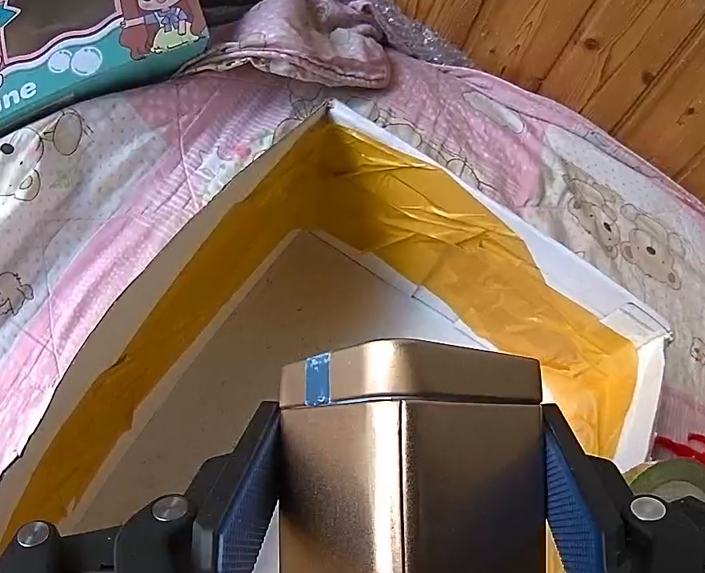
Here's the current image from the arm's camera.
The wooden panel @ (x=649, y=6) appears at a camera distance of 33 cm.
The direct distance between the gold metal tin @ (x=409, y=494) and the spot at (x=166, y=554) works out to 4 cm.
The distance from the camera to the spot at (x=418, y=252) is 29 cm.
Along the camera's viewing axis, the gold metal tin @ (x=409, y=494) is 8 cm out.
Seen from the camera, of the spot at (x=313, y=415) and the spot at (x=145, y=411) the further one is the spot at (x=145, y=411).
